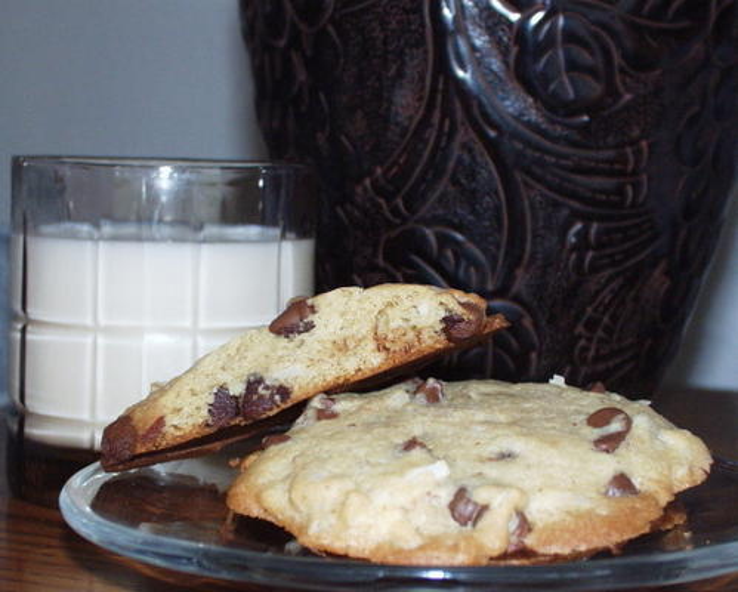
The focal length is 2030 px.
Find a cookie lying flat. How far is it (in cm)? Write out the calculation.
Position in the image: (468, 472)
Opposite edges: (232, 486), (707, 463)
Size in the image = √((707 − 232)² + (486 − 463)²) = 476 px
Physical size ≈ 10.3 cm
Depth = focal length × physical size / size in the image = 2030 × 10.3 / 476 = 43.9 cm
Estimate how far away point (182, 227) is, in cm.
52.3
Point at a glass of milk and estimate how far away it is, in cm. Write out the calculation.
Position in the image: (142, 276)
Opposite edges: (9, 364), (308, 169)
Size in the image = √((308 − 9)² + (364 − 169)²) = 357 px
Physical size ≈ 9.2 cm
Depth = focal length × physical size / size in the image = 2030 × 9.2 / 357 = 52.3 cm
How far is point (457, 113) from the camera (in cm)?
55.7
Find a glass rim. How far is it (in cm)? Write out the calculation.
Position in the image: (157, 163)
Opposite edges: (12, 160), (311, 166)
Size in the image = √((311 − 12)² + (166 − 160)²) = 299 px
Physical size ≈ 7.8 cm
Depth = focal length × physical size / size in the image = 2030 × 7.8 / 299 = 53.0 cm
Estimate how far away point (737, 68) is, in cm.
58.1
